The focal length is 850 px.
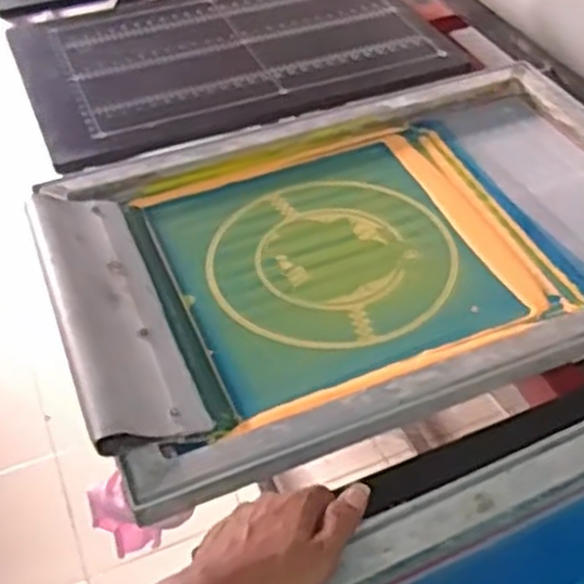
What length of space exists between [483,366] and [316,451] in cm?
16.4

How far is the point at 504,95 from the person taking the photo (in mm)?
1089

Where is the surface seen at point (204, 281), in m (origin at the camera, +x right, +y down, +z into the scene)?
(-0.088, -0.012, 0.870)

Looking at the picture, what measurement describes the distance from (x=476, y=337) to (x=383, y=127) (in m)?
0.365

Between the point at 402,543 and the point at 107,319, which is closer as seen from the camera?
the point at 402,543

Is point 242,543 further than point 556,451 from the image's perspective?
No

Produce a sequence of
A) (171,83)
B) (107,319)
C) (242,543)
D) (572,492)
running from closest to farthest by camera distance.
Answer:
1. (242,543)
2. (572,492)
3. (107,319)
4. (171,83)

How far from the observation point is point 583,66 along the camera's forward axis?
4.034ft

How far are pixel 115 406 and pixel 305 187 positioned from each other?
15.15 inches

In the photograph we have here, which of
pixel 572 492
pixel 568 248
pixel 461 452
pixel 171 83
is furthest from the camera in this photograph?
pixel 171 83

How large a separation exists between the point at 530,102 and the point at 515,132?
0.059m

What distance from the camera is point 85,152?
104.0 centimetres

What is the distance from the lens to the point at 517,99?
3.552 ft

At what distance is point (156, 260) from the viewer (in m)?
0.882

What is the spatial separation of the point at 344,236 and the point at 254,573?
1.572ft

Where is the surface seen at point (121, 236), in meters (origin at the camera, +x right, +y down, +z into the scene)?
(-0.176, -0.058, 0.895)

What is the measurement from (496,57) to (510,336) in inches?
27.25

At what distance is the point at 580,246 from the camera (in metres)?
0.876

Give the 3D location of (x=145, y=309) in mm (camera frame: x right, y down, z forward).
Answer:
(-138, 16, 820)

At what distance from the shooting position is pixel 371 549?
562 millimetres

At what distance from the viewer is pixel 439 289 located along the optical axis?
0.847m

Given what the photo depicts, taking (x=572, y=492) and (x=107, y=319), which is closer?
(x=572, y=492)

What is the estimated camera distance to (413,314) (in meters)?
0.826
